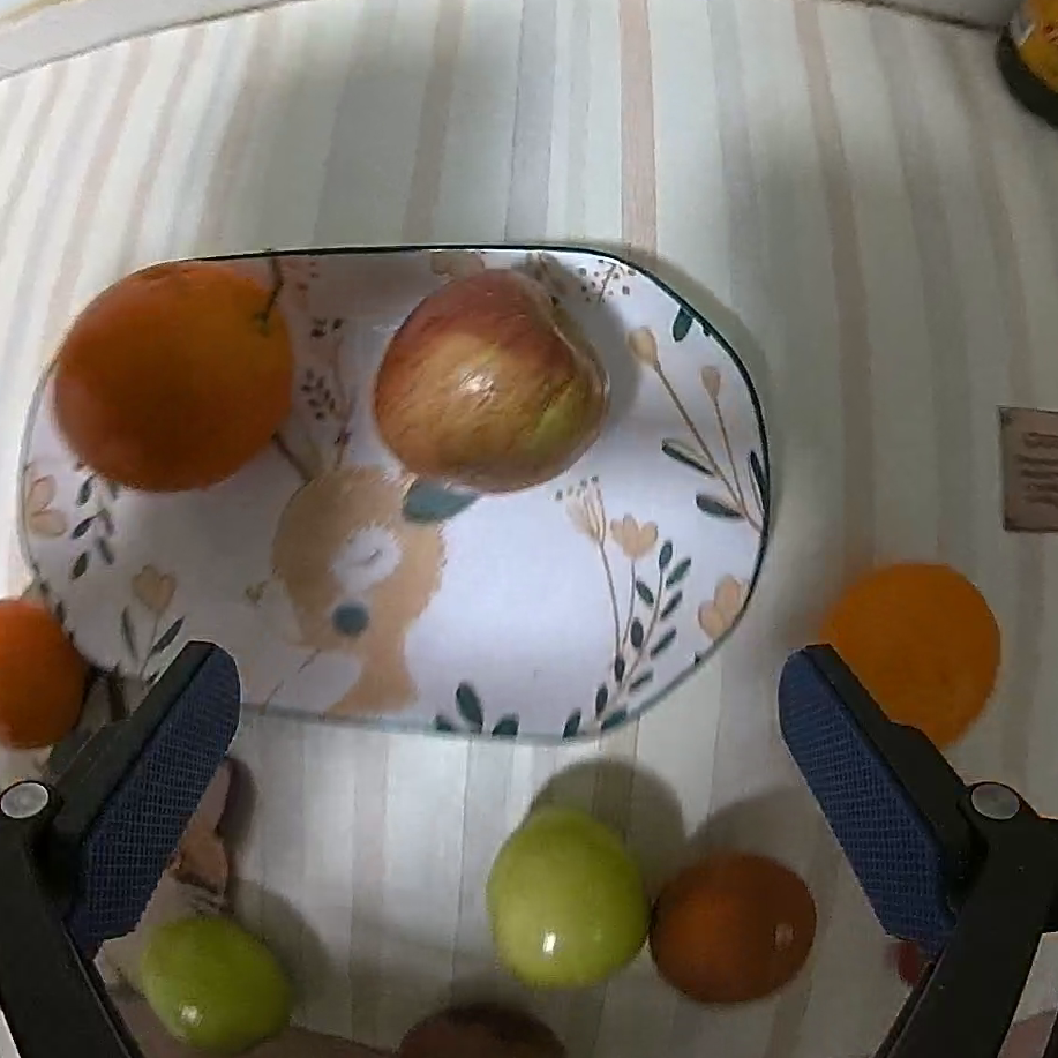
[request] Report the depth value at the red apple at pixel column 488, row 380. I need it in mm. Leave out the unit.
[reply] 183
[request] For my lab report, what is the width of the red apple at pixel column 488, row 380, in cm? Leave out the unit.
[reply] 6.2
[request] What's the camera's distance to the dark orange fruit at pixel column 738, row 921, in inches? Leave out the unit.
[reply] 6.6
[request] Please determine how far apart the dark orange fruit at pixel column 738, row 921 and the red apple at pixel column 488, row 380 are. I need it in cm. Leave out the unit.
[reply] 17.3
